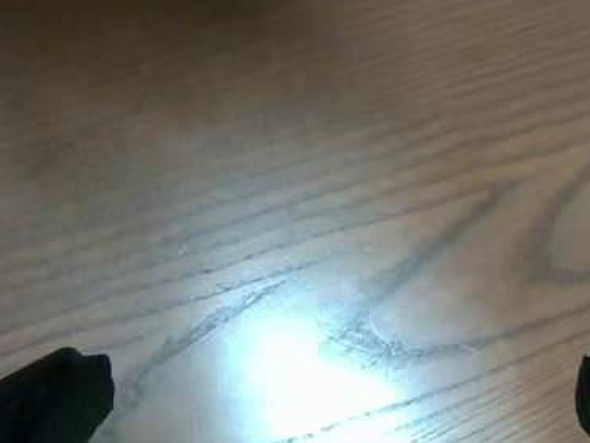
Q1. What depth would a depth sensor at the camera report for pixel x=522, y=387?
A1. 25.5 cm

Q2. How much distance separates the camera from pixel x=507, y=239?
A2. 23.9 cm

Q3. Need depth of pixel x=221, y=221 from the camera.
A3. 21.3 cm

Q4. please estimate depth for pixel x=59, y=288
A4. 20.5 cm

Q5. please estimate depth for pixel x=374, y=415
A5. 24.0 cm

Q6. Estimate the distance from the camera to pixel x=339, y=296.
A6. 22.8 cm

Q7. For this image, determine the depth of pixel x=355, y=112.
A7. 21.6 cm

